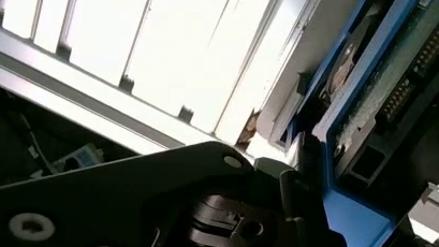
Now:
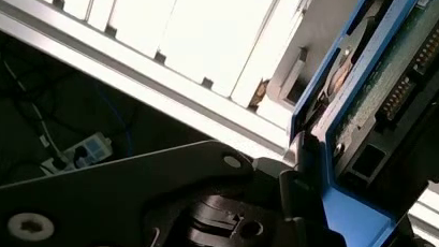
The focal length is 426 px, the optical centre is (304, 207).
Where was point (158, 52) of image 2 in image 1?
[124, 77]
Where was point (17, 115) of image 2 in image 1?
[5, 125]
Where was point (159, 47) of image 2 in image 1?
[125, 72]
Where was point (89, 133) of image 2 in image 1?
[80, 144]
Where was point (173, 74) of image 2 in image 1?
[144, 106]
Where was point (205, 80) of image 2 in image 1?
[183, 110]
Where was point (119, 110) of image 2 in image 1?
hidden
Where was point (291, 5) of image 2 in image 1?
[289, 21]
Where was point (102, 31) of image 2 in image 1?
[53, 52]
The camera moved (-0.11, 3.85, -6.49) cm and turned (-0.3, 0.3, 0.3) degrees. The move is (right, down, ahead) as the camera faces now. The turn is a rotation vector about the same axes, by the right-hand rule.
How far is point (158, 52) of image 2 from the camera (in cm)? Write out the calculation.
In image 1: (124, 77)
Lens distortion: small
Corrected for the turn = (124, 77) rotated by (0.3, -0.3, -0.3) degrees = (120, 75)
Shift in x = 120 − 158 = -38 px
Pixels from centre = 120 − 304 = -184 px
Depth = (focal length × move right − pixels from centre × move ahead) ÷ shift = (426 × (-0.11) − (-184) × (-6.49)) ÷ (-38) = (-46.86 − 1194.16) ÷ (-38) = -1241.02 ÷ (-38) = 32.7 cm
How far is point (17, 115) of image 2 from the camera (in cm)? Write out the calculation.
In image 1: (5, 125)
Lens distortion: too large to triangulate
Depth by eye ≈ 120.9 cm
